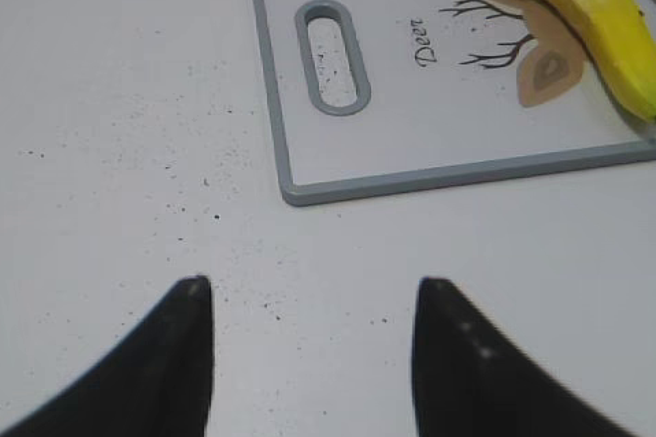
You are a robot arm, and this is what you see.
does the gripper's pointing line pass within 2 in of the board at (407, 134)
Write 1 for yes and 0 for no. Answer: 0
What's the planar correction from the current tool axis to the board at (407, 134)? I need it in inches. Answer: right by 2.4 in / down by 2.5 in
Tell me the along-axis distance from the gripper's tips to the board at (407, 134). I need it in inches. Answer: 11.5 in
